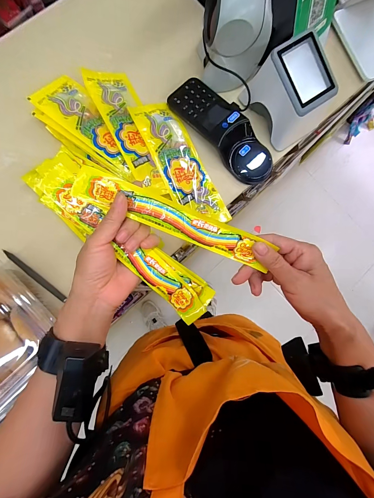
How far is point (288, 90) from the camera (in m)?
0.360
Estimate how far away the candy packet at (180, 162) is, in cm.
42.9
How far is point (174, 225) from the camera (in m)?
0.276
